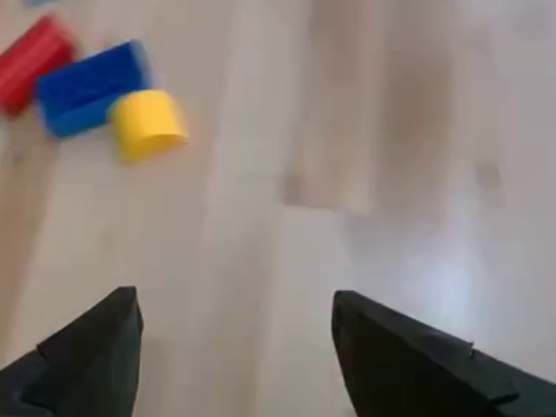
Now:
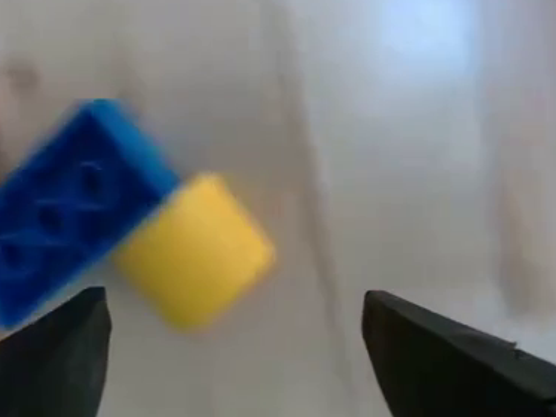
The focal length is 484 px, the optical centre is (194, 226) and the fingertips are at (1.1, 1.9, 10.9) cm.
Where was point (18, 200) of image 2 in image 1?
[84, 71]
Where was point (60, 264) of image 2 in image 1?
[88, 99]
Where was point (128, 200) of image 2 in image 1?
[130, 82]
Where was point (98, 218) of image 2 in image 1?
[114, 86]
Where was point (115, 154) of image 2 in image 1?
[132, 63]
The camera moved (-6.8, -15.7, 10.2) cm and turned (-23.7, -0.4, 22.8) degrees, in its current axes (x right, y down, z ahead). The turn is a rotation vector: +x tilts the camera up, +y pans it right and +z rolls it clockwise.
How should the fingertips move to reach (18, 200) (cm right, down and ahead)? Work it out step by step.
In image 1: (84, 71)
Lens distortion: small
With the camera's turn undone = (84, 71) rotated by (23.7, 0.4, -22.8) degrees = (-47, -118)
Parallax in y = -118 − 200 = -318 px
Pixels from centre = -118 − 226 = -344 px
Depth = (focal length × move down − pixels from centre × move ahead) ÷ parallax = (484 × (-15.7) − (-344) × 10.2) ÷ (-318) = (-7598.8 − (-3508.8)) ÷ (-318) = -4090 ÷ (-318) = 12.9 cm
Right of the camera = (x − centre x) × depth ÷ focal length = (18 − 194) × 12.9 ÷ 484 = -4.7 cm
Down from the camera = (y − centre y) × depth ÷ focal length = (200 − 226) × 12.9 ÷ 484 = -0.7 cm
From the fingertips = (right, down, depth) − fingertips = (-4.7, -0.7, 12.9) − (1.1, 1.9, 10.9) = (-5.8, -2.6, 2.0) cm
Between the fingers? no
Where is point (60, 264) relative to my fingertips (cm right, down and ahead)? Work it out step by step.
In image 1: (88, 99)
Lens distortion: small
With the camera's turn undone = (88, 99) rotated by (23.7, 0.4, -22.8) degrees = (-24, -82)
Parallax in y = -82 − 264 = -346 px
Pixels from centre = -82 − 226 = -308 px
Depth = (focal length × move down − pixels from centre × move ahead) ÷ parallax = (484 × (-15.7) − (-308) × 10.2) ÷ (-346) = (-7598.8 − (-3141.6)) ÷ (-346) = -4457.2 ÷ (-346) = 12.9 cm
Right of the camera = (x − centre x) × depth ÷ focal length = (60 − 194) × 12.9 ÷ 484 = -3.6 cm
Down from the camera = (y − centre y) × depth ÷ focal length = (264 − 226) × 12.9 ÷ 484 = 1.0 cm
From the fingertips = (right, down, depth) − fingertips = (-3.6, 1.0, 12.9) − (1.1, 1.9, 10.9) = (-4.7, -0.9, 2.0) cm
Between the fingers? no
